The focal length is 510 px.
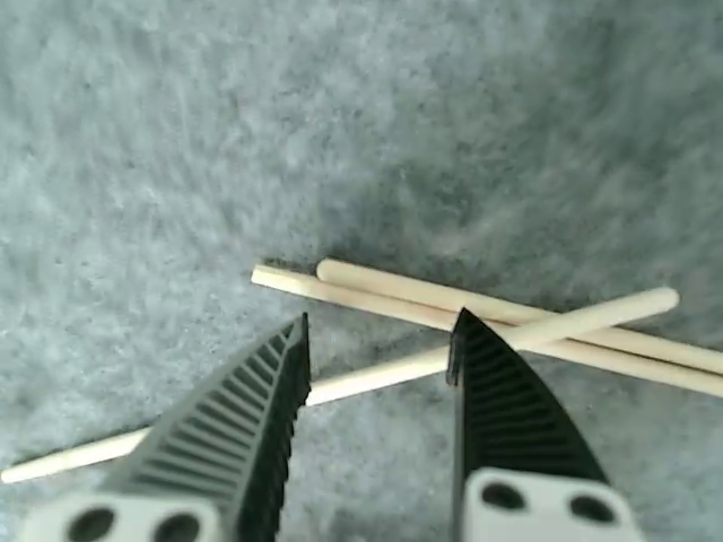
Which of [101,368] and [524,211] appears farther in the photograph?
[101,368]

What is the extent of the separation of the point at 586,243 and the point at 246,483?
3.57 inches

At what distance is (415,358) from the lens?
0.444ft

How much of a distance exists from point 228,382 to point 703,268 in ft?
0.37

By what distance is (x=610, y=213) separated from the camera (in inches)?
4.57

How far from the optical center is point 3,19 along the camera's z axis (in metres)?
0.10

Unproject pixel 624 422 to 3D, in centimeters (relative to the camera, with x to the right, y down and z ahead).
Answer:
(7.7, 4.4, 14.9)

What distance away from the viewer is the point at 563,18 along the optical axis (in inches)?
3.78

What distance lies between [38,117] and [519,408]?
0.366 feet

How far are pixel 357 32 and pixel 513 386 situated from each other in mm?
74

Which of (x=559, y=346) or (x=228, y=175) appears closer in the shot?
(x=228, y=175)

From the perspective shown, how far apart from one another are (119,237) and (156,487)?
0.06 meters

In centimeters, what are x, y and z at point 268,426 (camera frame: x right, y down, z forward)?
(-1.7, 2.8, 9.2)

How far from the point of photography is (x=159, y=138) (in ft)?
0.35

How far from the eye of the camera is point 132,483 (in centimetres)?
7.8

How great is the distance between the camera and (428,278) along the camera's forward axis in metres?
0.12

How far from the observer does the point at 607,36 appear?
0.320 ft

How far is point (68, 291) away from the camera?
0.412ft

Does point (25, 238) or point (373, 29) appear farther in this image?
point (25, 238)

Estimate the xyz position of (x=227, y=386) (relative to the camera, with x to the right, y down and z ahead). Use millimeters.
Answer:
(-26, 22, 100)
